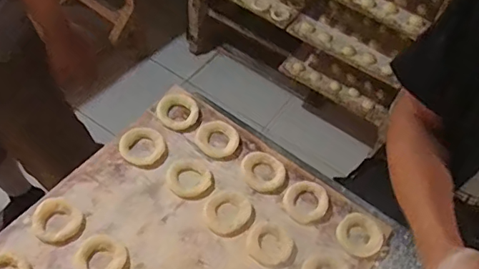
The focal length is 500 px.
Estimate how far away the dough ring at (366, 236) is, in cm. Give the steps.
Edge pixels: (335, 235), (383, 235)
Physical span ≈ 6.9 cm
Span in the image = 383 - 335 = 48 px
Depth = focal length × physical span / span in the image = 500 × 6.9 / 48 = 71.9 cm
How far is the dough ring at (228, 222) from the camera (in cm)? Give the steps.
Edge pixels: (203, 214), (252, 214)
Physical span ≈ 7.2 cm
Span in the image = 252 - 203 = 49 px
Depth = focal length × physical span / span in the image = 500 × 7.2 / 49 = 73.5 cm
